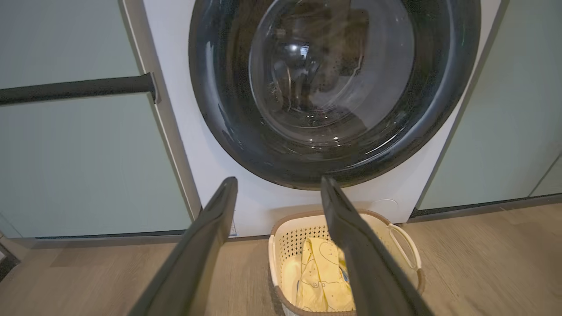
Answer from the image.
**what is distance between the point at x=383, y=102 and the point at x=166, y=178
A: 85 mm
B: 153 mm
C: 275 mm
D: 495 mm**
D

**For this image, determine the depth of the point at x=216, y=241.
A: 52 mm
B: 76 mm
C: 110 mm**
B

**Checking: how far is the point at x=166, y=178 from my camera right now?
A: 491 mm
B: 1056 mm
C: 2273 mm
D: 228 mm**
A

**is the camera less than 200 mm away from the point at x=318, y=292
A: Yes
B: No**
B

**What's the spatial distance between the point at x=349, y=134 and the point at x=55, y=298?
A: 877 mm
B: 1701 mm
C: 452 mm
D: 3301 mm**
A

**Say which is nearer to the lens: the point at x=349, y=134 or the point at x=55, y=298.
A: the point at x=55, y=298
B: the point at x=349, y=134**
B

